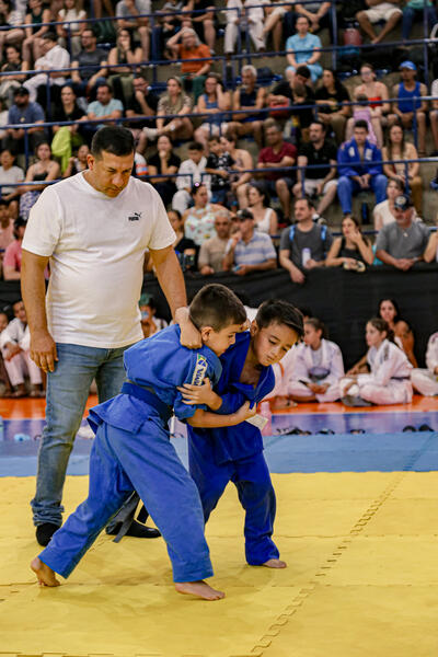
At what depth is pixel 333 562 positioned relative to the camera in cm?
386

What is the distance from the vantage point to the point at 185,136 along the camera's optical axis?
1355 centimetres

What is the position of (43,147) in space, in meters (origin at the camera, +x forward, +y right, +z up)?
(13.32, -2.54, 2.62)

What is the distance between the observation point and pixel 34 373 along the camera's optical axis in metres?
11.2

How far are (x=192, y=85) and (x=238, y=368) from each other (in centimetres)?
1125

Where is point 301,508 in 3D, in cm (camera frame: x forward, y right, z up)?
(493, 44, -96)

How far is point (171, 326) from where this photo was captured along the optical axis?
12.0 feet

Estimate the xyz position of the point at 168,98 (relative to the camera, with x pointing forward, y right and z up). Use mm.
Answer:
(13898, -768, 3477)

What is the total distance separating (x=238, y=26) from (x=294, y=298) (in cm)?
599

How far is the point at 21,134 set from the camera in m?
14.4

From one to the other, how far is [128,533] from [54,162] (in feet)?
31.5

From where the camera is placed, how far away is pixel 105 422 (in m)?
3.67

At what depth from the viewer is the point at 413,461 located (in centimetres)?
620

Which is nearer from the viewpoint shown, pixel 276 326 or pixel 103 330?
pixel 276 326

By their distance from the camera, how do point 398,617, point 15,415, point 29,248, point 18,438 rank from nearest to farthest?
point 398,617 → point 29,248 → point 18,438 → point 15,415

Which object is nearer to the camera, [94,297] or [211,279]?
[94,297]

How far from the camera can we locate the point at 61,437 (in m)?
4.40

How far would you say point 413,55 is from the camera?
43.7 ft

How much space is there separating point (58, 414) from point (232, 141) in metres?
8.99

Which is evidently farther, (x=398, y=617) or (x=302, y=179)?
(x=302, y=179)

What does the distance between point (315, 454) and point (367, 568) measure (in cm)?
294

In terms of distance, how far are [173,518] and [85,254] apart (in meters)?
1.47

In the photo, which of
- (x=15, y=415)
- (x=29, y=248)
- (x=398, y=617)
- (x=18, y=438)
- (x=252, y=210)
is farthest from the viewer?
(x=252, y=210)
